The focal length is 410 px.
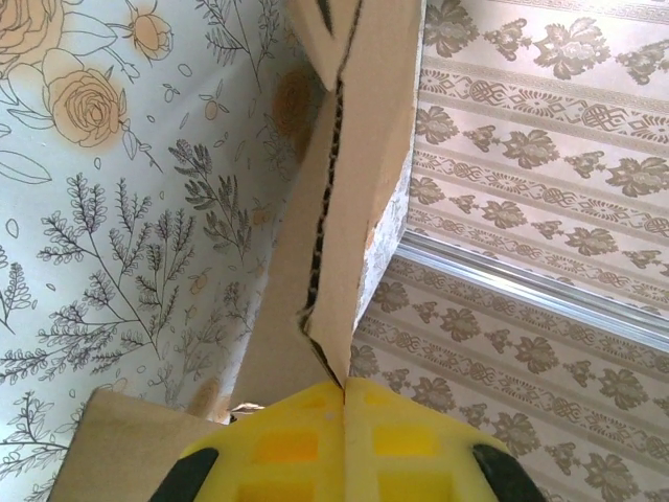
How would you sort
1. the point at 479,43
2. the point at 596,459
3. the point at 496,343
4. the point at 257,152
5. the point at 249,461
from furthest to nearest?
the point at 496,343 > the point at 596,459 > the point at 479,43 > the point at 257,152 > the point at 249,461

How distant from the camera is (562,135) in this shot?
1.671 feet

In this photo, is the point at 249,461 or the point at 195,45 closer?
the point at 249,461

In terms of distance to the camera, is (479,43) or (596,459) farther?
(596,459)

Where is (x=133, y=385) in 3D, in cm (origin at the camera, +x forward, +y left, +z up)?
(21.8, 11.1, -7.2)

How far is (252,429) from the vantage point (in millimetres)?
70

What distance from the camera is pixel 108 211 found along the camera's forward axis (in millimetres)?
167

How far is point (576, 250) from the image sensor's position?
653 millimetres

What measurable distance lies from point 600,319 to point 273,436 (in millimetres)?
788

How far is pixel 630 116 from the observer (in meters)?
0.455

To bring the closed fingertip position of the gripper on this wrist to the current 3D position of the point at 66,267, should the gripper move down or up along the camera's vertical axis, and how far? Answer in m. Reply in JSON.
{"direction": "up", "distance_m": 0.028}

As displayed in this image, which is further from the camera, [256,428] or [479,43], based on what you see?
[479,43]

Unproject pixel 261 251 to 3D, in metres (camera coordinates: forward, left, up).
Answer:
(0.298, 0.056, 0.000)

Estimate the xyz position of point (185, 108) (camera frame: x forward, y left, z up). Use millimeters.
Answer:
(186, 70, 66)

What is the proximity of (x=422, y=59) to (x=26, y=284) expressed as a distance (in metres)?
0.499

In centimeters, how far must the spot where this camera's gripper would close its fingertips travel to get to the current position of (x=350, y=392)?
1.3

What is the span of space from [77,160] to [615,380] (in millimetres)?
787

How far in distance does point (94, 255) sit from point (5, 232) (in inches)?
1.43

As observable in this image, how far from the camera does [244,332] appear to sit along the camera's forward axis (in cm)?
31.6

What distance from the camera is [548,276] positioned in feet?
2.406

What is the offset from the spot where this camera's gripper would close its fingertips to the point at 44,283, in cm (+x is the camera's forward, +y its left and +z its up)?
(5.8, 11.3, 2.2)

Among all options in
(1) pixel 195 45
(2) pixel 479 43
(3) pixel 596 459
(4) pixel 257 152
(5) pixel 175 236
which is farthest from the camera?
(3) pixel 596 459

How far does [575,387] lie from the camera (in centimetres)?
65.6

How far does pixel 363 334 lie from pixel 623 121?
0.496 m

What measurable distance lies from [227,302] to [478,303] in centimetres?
58.8

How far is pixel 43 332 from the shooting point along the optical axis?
0.159 meters

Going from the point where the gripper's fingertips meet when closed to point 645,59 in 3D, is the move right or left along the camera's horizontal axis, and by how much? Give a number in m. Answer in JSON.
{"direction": "right", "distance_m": 0.308}
